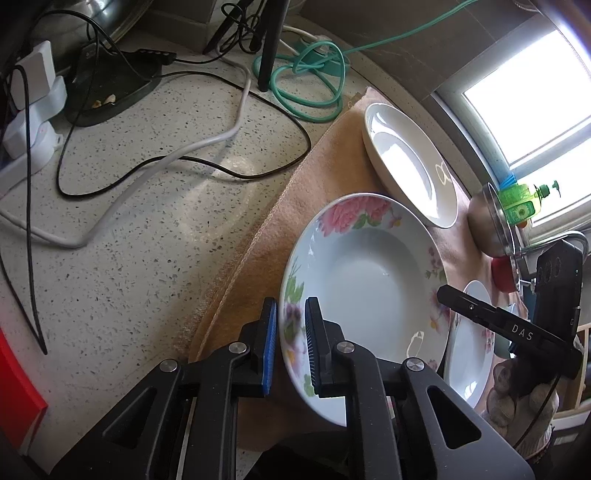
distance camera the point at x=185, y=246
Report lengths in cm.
About 16 centimetres.
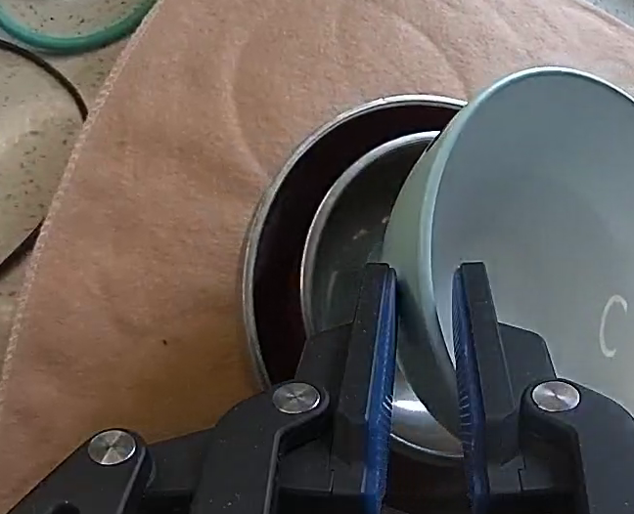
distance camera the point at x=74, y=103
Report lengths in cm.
About 26 centimetres.
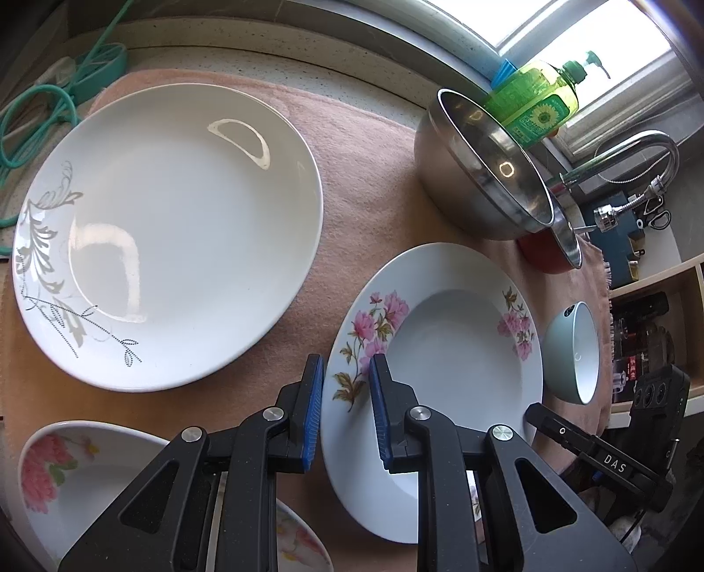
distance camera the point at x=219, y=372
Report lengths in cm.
About 12 centimetres.
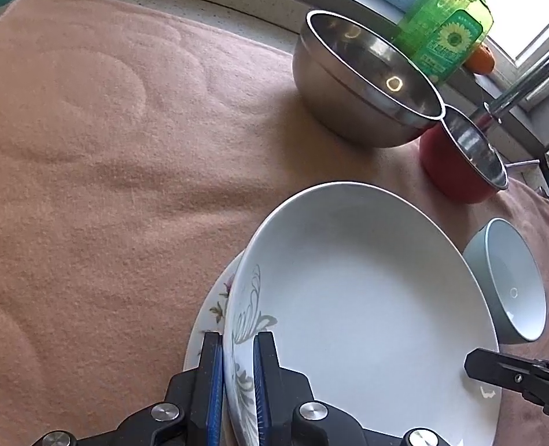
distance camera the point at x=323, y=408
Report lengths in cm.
About 8 centimetres.
